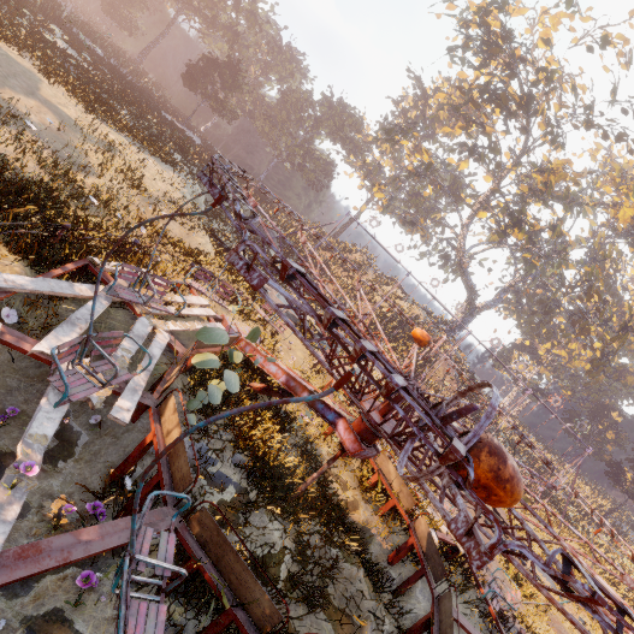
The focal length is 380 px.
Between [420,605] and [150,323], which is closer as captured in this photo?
[150,323]

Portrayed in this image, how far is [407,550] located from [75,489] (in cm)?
712

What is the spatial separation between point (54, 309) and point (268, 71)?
2777 inches

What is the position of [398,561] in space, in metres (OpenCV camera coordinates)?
(1.89, 5.62, 9.08)

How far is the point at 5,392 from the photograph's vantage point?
18.9ft

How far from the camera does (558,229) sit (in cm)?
2691

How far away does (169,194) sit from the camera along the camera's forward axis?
1644 cm

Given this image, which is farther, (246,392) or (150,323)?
(246,392)

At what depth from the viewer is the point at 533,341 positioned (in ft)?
214

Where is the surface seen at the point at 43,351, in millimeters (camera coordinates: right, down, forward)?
(-3537, 442, 5060)

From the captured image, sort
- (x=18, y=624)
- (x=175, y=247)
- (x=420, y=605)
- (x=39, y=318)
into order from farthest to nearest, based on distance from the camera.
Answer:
(x=175, y=247) > (x=420, y=605) > (x=39, y=318) > (x=18, y=624)

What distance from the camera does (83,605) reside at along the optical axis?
4.18 meters

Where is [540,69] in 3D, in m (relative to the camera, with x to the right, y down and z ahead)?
(14.71, -16.32, 24.49)

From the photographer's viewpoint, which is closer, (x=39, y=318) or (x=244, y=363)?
(x=39, y=318)

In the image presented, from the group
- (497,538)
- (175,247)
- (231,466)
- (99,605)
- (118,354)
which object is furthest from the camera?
(175,247)

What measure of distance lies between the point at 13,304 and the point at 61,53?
2217cm

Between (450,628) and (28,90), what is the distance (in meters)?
19.3

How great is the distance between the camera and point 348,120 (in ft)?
183

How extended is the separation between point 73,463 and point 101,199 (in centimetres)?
838

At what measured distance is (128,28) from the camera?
50.4 meters

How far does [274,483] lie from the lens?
734 centimetres

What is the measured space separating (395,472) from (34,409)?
8044 mm

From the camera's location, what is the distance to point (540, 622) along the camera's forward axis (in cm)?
1319
